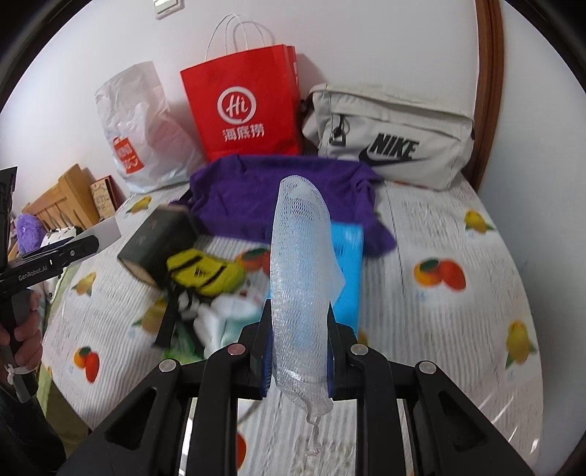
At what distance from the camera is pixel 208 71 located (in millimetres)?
326

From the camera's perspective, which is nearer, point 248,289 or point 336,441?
point 336,441

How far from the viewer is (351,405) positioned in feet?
0.575

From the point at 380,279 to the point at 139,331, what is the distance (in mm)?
334

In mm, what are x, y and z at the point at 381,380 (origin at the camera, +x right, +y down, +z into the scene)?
(26, 41, 58)

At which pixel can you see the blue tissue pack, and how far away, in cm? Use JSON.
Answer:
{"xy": [348, 264], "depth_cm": 21.9}

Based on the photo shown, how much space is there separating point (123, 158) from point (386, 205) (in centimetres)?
58.9

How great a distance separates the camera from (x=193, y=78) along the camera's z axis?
0.335 metres

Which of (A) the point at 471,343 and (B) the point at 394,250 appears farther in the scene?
(B) the point at 394,250

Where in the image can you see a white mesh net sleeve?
(300,278)

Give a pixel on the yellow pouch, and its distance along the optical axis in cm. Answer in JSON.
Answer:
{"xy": [205, 273], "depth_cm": 27.9}

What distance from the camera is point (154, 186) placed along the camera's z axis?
18.59 inches

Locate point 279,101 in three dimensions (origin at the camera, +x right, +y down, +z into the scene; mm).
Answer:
(-37, -292, 379)

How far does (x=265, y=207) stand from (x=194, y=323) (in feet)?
0.730

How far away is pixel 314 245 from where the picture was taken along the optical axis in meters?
0.113

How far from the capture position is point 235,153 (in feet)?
1.557

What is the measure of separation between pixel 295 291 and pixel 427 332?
0.201 metres

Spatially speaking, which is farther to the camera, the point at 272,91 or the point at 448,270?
the point at 272,91

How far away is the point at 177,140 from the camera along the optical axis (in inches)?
16.88

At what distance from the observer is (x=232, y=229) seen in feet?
1.082
